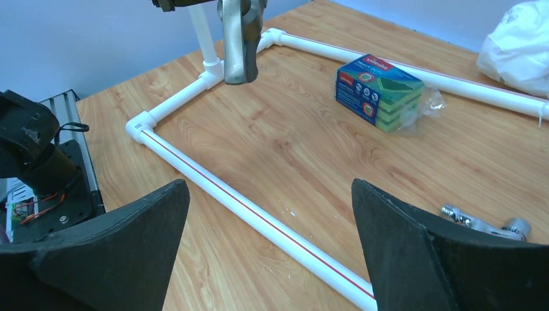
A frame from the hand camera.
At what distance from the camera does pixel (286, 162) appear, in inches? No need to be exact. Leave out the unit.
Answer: 16
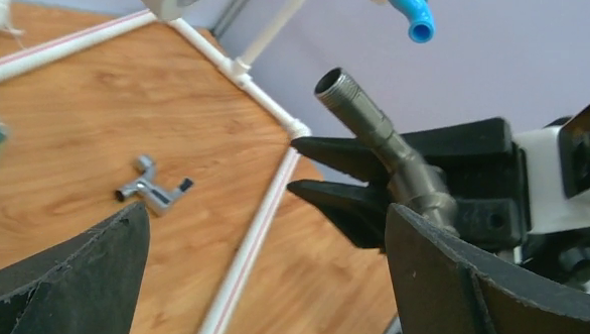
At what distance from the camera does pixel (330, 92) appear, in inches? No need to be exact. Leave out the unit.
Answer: 8
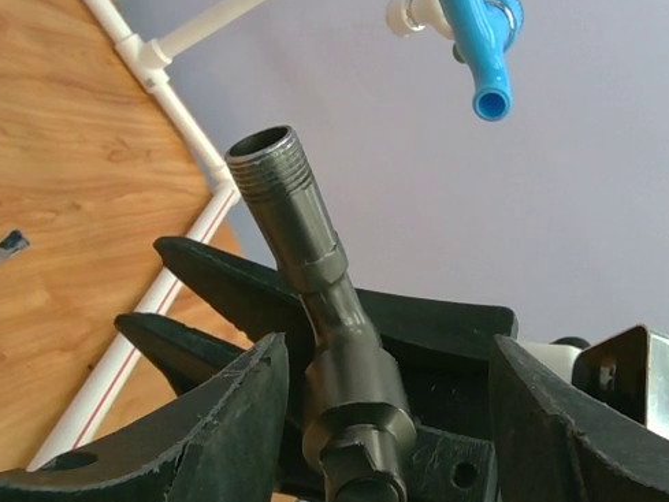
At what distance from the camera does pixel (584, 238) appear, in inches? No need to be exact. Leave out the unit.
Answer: 30
